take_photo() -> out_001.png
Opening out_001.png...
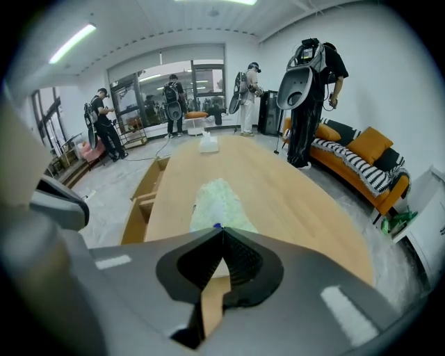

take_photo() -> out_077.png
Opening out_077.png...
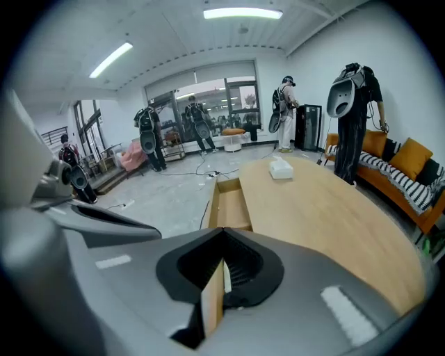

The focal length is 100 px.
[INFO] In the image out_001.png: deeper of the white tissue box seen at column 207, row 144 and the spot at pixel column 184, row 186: The white tissue box seen at column 207, row 144
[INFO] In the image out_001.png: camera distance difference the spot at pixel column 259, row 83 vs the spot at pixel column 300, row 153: 4 feet
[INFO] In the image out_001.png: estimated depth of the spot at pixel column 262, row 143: 6 feet
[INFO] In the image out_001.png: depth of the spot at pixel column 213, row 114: 9 feet
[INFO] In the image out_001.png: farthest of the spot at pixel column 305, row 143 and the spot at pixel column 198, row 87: The spot at pixel column 198, row 87
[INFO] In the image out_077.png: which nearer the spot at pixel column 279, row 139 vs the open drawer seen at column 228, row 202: The open drawer seen at column 228, row 202
